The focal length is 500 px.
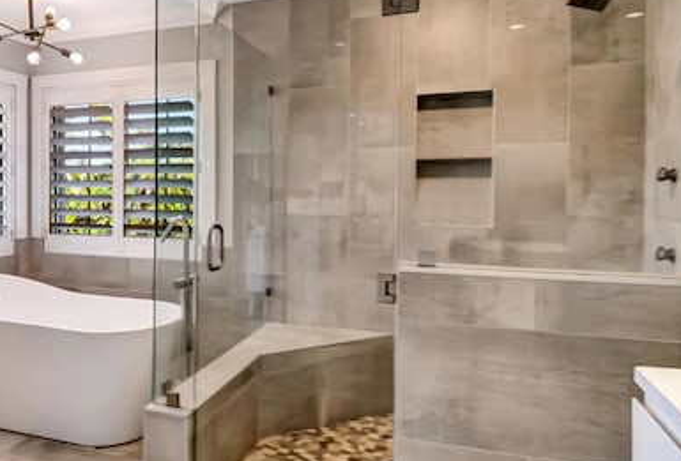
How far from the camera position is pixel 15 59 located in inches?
133

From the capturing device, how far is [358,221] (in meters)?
3.07

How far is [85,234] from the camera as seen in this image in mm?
3558

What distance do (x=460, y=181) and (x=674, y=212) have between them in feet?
2.68

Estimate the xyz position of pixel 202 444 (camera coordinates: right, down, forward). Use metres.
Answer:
(-0.59, 0.89, 2.09)

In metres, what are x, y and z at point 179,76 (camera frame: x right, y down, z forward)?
(-0.92, -0.88, 2.67)

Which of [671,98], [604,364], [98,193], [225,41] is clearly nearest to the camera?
[604,364]

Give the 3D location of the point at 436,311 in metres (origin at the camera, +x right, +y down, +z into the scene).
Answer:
(0.30, 0.27, 1.81)

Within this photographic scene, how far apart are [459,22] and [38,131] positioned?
316 centimetres

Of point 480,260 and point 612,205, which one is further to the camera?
point 612,205

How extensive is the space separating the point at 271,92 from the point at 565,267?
196cm

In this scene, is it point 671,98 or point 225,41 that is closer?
point 671,98

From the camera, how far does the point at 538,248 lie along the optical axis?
2247 millimetres

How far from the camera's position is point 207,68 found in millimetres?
2803

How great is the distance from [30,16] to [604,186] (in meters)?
3.13

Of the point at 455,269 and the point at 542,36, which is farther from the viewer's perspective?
the point at 542,36

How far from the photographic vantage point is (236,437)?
2389 millimetres

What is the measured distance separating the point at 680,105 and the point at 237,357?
7.57 feet

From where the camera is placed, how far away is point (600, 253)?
6.85 ft

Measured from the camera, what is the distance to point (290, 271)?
10.6 feet

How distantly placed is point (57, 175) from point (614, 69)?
3633 mm

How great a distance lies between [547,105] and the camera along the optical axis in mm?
2673

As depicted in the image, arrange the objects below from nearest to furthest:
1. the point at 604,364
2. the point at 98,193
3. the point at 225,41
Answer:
the point at 604,364
the point at 225,41
the point at 98,193
